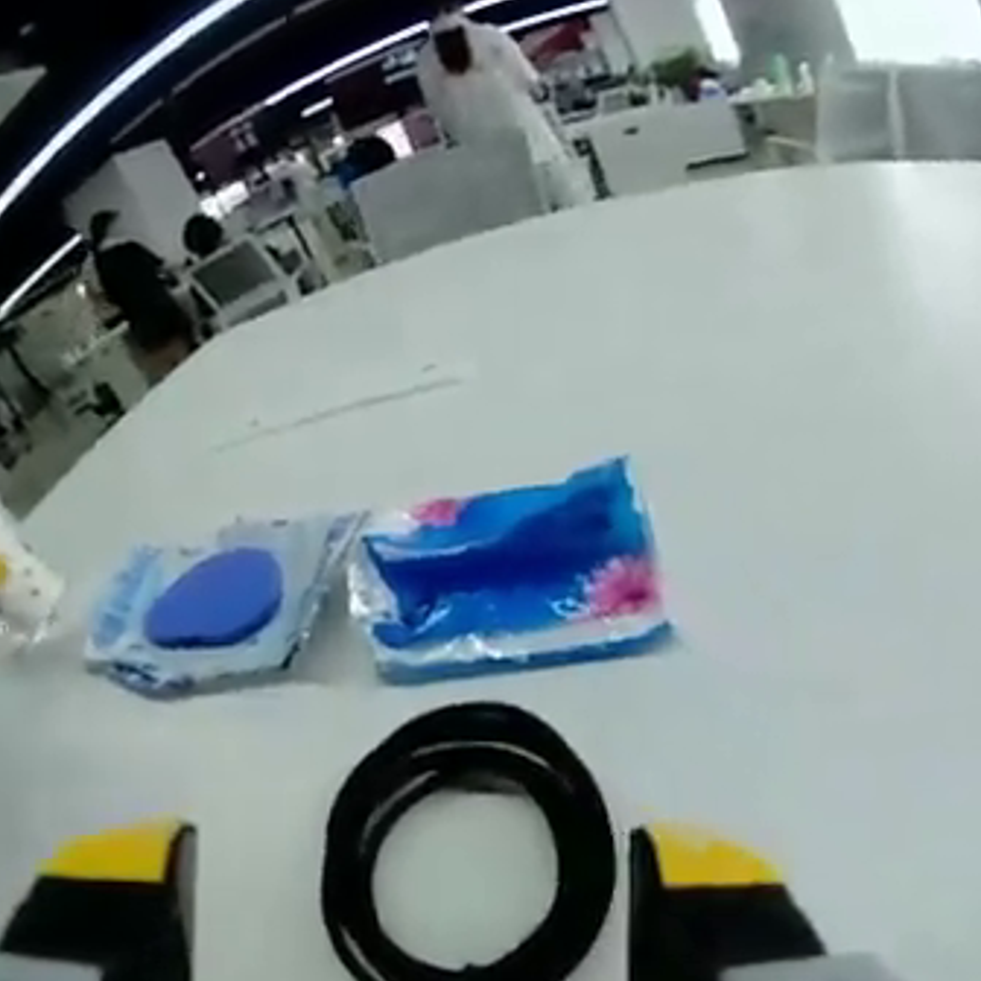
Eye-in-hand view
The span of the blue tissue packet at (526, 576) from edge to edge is 133 mm.
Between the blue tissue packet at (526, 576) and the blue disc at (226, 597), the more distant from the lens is the blue disc.
